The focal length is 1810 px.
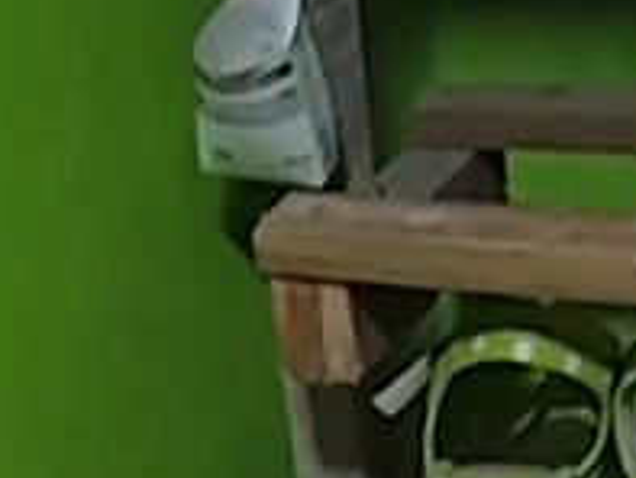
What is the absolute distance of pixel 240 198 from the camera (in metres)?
0.801

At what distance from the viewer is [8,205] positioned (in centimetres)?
73.1

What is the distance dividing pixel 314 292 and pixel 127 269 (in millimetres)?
95

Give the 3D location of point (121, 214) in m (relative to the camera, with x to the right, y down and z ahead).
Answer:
(-0.085, -0.010, 0.778)

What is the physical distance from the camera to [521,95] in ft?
2.830

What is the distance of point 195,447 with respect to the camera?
838 mm

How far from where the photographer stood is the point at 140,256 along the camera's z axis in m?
0.790

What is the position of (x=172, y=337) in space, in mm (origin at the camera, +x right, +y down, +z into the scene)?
(-66, 44, 816)

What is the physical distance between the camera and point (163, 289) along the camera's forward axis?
0.806 metres

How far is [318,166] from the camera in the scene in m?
0.776

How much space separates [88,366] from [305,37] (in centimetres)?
16.9

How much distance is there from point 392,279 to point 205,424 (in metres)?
0.160

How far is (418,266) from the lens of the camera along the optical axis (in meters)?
0.717

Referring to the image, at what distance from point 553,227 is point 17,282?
219 millimetres

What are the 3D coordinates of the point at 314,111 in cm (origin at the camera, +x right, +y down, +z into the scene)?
(-0.2, -5.4, 77.2)

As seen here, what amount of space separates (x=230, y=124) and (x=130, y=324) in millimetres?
103

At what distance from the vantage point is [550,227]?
69.7 cm
